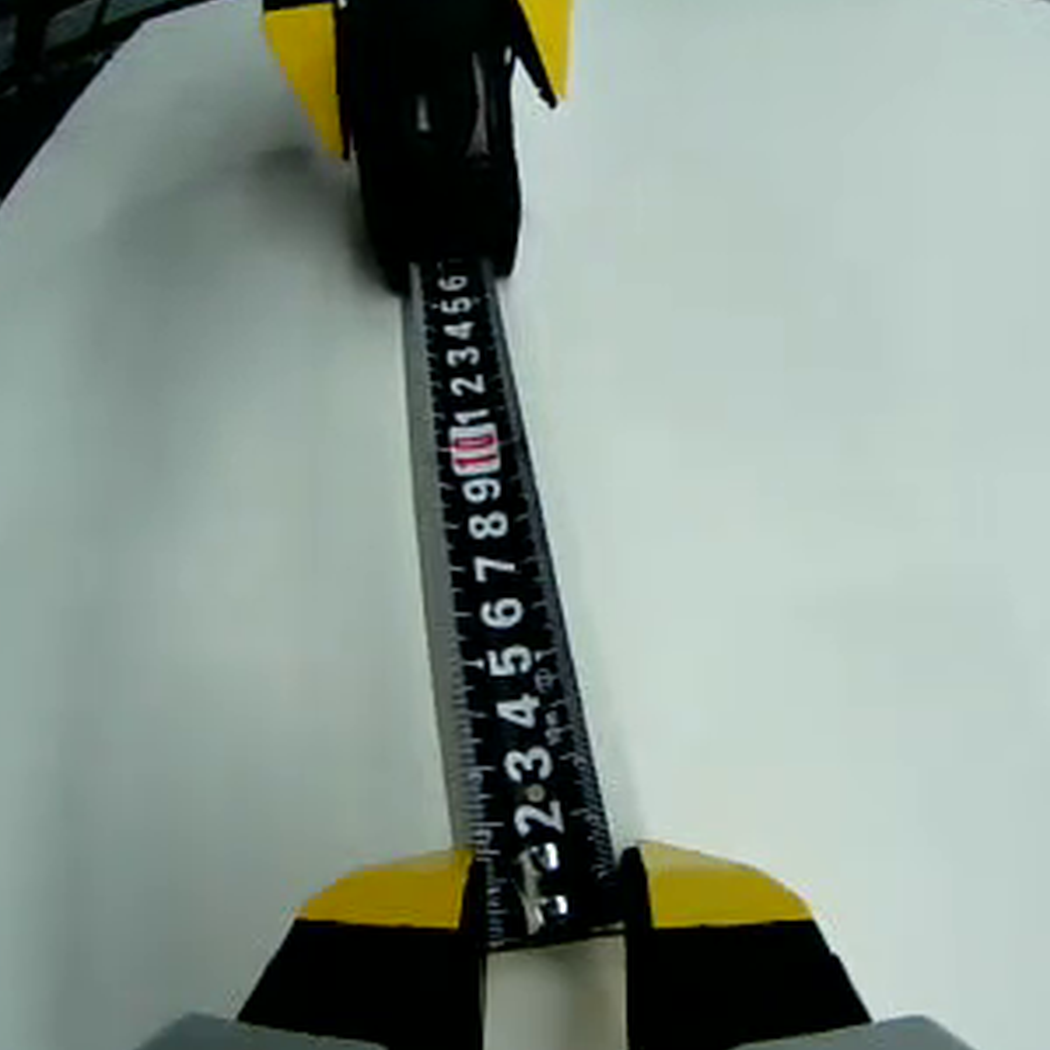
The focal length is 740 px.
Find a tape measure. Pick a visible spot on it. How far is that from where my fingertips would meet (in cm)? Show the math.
Where the fingertips would meet: at (554, 846), depth ≈ 12.5 cm
Tape measure: at (530, 803), depth ≈ 12.1 cm
Ahead = object depth - fingertip depth = 12.1 - 12.5 = -0.4 cm
Right of the fingertips ≈ -0.4 cm
Down from the fingertips ≈ -1.1 cm
Straight-line distance = sqrt(ahead^2 + right^2 + down^2) = sqrt((-0.4)^2 + (-0.4)^2 + (-1.1)^2) = 1.2 cm
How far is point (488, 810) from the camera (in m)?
0.12
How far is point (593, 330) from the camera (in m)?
0.20
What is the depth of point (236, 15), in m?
0.40
